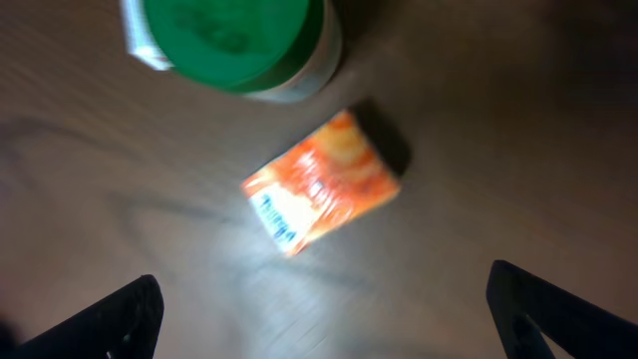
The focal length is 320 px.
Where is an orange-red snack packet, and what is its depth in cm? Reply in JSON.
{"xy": [329, 180], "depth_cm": 16.9}
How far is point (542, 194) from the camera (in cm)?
17.7
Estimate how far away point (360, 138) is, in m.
0.171
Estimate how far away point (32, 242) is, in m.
0.256
